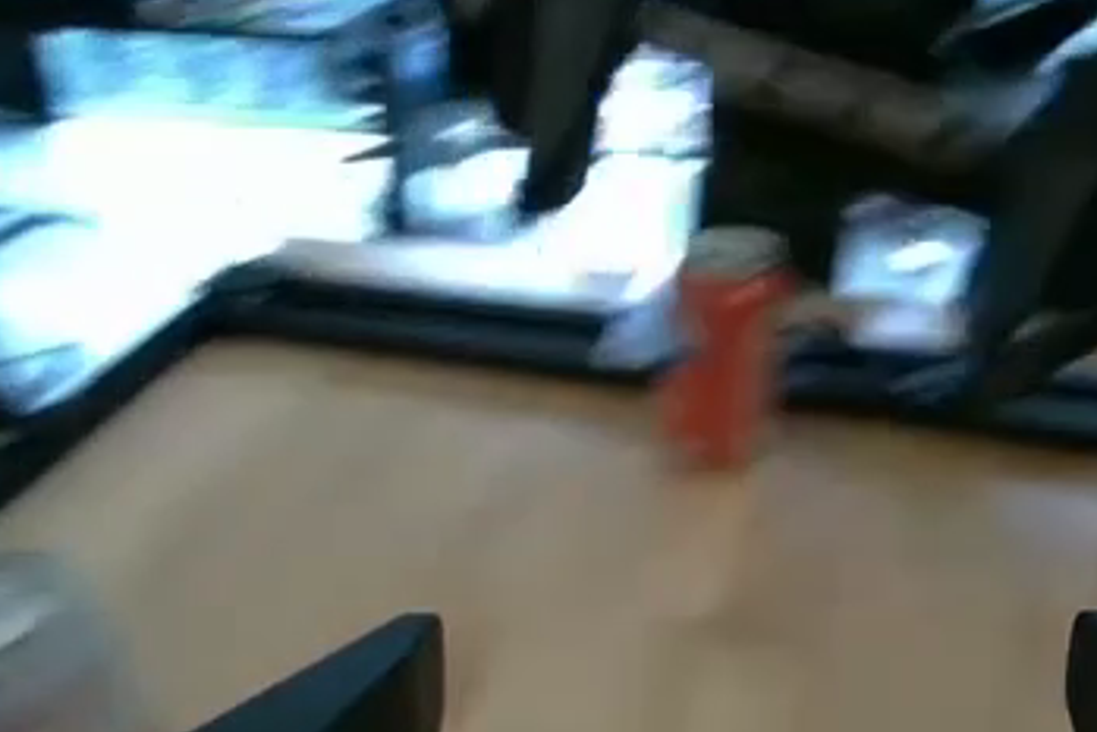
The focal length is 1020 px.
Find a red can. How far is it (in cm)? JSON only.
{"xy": [733, 284], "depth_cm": 50.6}
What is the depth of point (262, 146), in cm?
345.9
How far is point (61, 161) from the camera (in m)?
3.302
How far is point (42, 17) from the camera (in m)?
1.874
